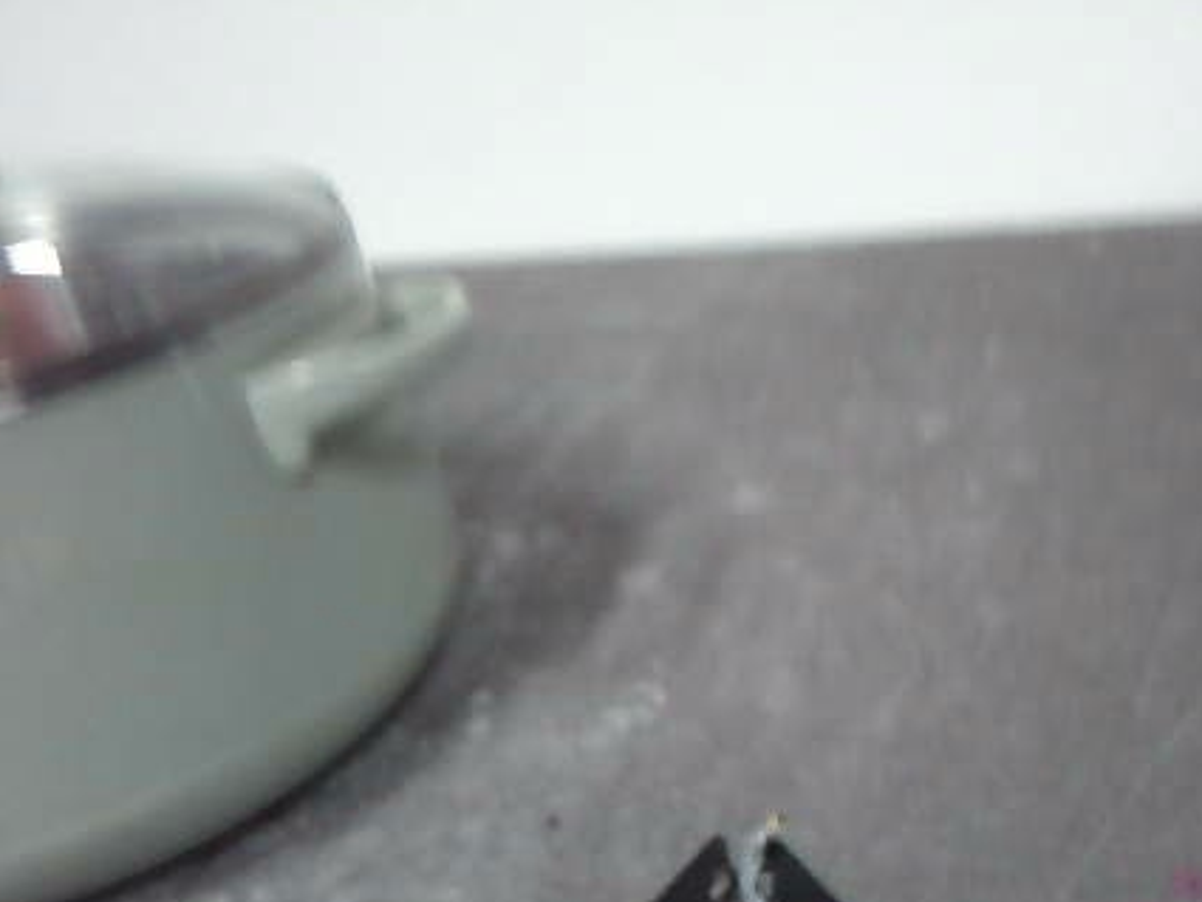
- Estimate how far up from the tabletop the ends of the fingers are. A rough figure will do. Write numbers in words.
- one hundred twenty-three millimetres
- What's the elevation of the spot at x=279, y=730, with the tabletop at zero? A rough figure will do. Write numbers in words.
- thirty-eight millimetres
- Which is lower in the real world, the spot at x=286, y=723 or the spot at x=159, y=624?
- the spot at x=286, y=723
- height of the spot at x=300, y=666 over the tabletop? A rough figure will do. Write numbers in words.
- fifty millimetres
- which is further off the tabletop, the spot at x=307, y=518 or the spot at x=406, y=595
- the spot at x=307, y=518
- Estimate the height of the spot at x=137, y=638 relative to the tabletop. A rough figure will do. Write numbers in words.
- seventy-seven millimetres
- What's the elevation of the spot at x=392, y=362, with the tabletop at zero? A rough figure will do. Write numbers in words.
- one hundred eighteen millimetres
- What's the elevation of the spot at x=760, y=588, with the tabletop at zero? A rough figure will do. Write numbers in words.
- zero millimetres
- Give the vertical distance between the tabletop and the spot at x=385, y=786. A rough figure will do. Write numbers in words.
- zero millimetres
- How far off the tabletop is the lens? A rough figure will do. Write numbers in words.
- two hundred sixteen millimetres
